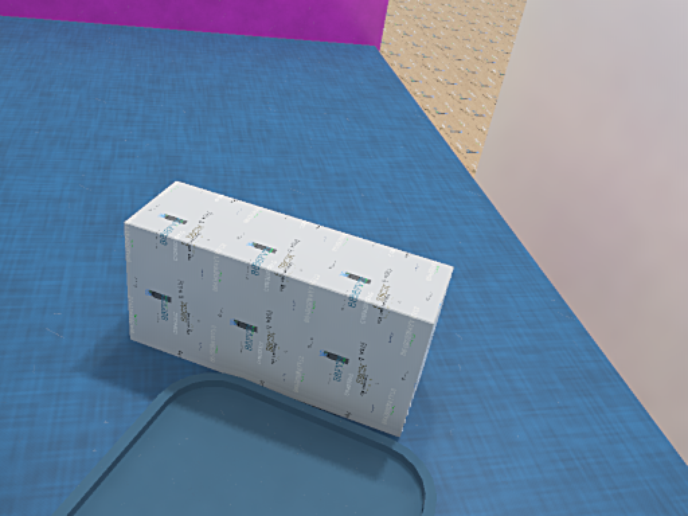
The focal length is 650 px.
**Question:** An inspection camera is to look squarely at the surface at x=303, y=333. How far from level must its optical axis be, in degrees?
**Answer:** Around 0°.

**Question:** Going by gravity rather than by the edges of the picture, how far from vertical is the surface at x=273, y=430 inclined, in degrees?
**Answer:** Around 90°.

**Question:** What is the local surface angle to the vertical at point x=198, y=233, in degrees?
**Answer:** Around 90°.

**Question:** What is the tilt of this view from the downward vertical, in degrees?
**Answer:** Around 55°.

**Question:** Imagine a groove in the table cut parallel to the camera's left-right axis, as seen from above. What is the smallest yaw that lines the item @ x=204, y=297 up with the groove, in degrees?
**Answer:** Around 19°.

